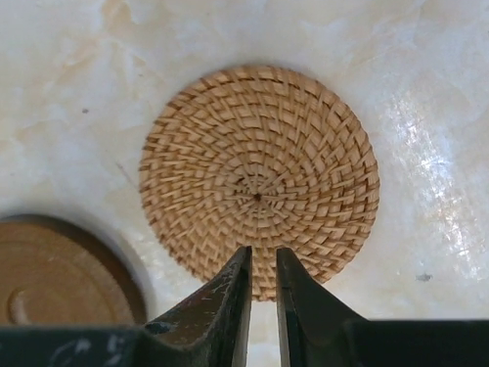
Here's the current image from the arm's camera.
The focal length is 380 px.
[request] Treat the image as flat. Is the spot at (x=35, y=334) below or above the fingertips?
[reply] Below.
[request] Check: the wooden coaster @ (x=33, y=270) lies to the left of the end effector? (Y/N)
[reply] Y.
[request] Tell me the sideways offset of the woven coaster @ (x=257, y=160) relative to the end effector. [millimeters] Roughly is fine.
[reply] 3 mm left.
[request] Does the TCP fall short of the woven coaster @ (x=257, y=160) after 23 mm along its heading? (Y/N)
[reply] Y.
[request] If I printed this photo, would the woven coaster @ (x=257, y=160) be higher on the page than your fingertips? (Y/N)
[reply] Y.
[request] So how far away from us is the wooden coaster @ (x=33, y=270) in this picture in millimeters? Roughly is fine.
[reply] 190 mm.
